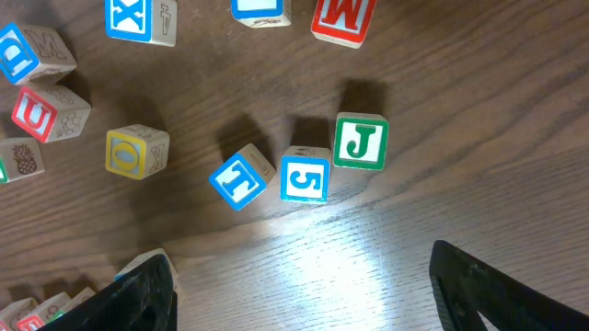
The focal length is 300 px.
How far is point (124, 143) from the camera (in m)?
0.202
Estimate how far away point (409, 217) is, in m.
0.215
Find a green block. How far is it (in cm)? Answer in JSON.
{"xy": [361, 128], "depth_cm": 17.4}
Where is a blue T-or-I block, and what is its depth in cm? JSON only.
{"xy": [19, 60], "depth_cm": 19.8}
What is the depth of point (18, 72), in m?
0.201
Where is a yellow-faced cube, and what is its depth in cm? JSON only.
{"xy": [138, 143], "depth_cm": 20.1}
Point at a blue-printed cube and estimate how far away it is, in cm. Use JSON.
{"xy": [240, 179], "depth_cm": 19.5}
